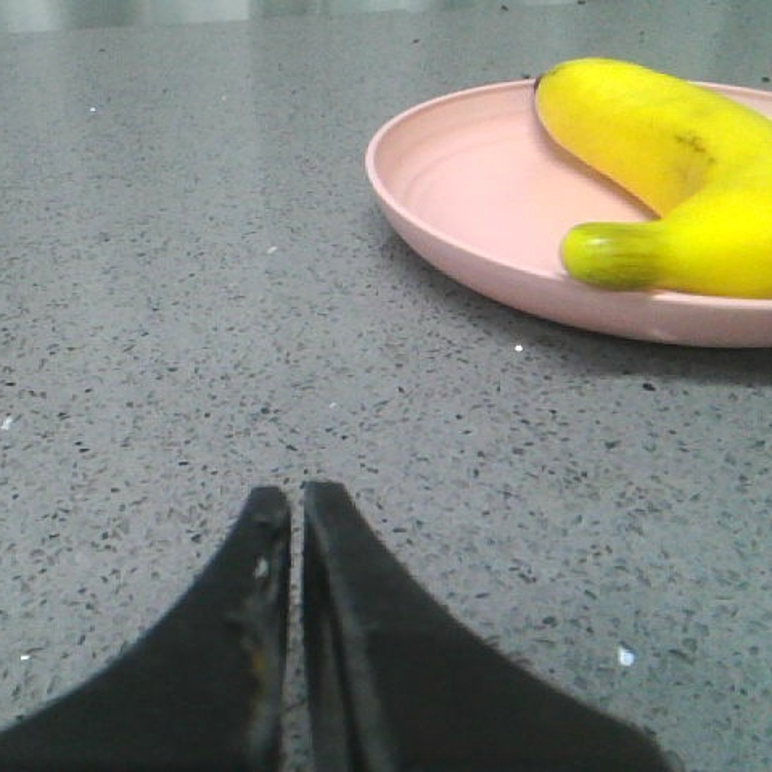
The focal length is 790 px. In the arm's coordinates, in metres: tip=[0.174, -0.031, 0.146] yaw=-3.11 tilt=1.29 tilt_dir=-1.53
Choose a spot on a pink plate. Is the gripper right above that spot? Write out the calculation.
Pink plate: pixel (475, 185)
Going straight down, the gripper lands at: (281, 727)
Offset right in the image ≈ 0.076 m
Offset up in the image ≈ 0.227 m
Image right, in the arm's axes = (cos(yaw), sin(yaw)) = (cos(-3.11), sin(-3.11)) = (-1.000, -0.032)
Image up, in the arm's axes = (-sin(yaw), cos(yaw)) = (0.032, -1.000)
Move = offset right × image right + offset up × image up = 0.076 × (-1.000, -0.032) + 0.227 × (0.032, -1.000) = (-0.069, -0.229) m
Target = tip + move = (0.174, -0.031) + (-0.069, -0.229) = (0.105, -0.260) m
Length of the move = √((-0.069)² + (-0.229)²) = 0.239 m
Lined up (within 0.02 m)? 0.239 ≥ 0.02, so no
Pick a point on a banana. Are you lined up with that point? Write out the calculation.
Banana: pixel (706, 161)
Going straight down, the gripper lands at: (281, 727)
Offset right in the image ≈ 0.126 m
Offset up in the image ≈ 0.157 m
Image right, in the arm's axes = (cos(yaw), sin(yaw)) = (cos(-3.11), sin(-3.11)) = (-1.000, -0.032)
Image up, in the arm's axes = (-sin(yaw), cos(yaw)) = (0.032, -1.000)
Move = offset right × image right + offset up × image up = 0.126 × (-1.000, -0.032) + 0.157 × (0.032, -1.000) = (-0.121, -0.161) m
Target = tip + move = (0.174, -0.031) + (-0.121, -0.161) = (0.053, -0.192) m
Length of the move = √((-0.121)² + (-0.161)²) = 0.201 m
Lined up (within 0.02 m)? 0.201 ≥ 0.02, so no
